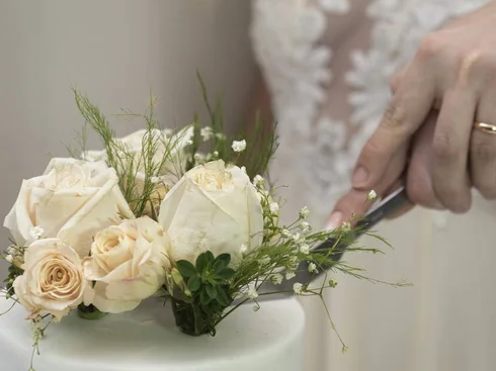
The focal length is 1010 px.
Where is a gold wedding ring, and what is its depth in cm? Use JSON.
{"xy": [491, 128], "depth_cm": 58.6}
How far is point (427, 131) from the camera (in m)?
0.626
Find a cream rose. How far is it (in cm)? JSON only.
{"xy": [68, 204], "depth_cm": 47.4}
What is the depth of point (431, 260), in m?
0.787
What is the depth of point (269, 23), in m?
0.807
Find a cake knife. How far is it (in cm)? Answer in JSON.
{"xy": [366, 224], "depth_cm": 59.1}
